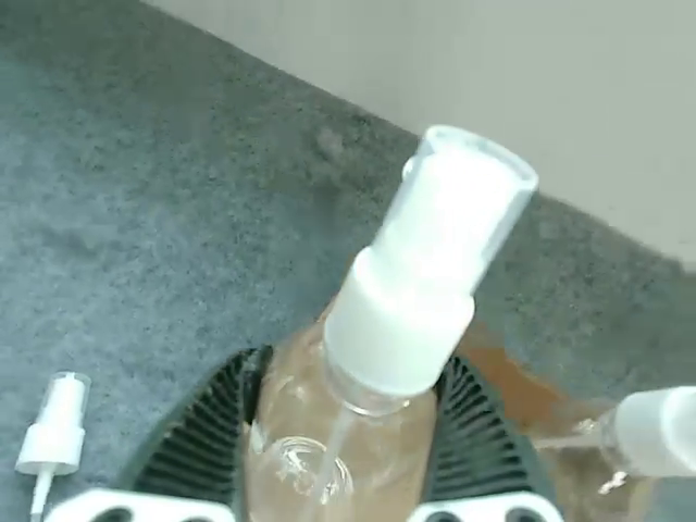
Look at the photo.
camera range to the surface at 576,203: 32 cm.
the surface at 576,203 distance from the surface at 163,23: 34 cm.
farther from lens, the surface at 585,190 or the surface at 669,79: The surface at 585,190.
the surface at 53,482 distance from lens: 21 cm.
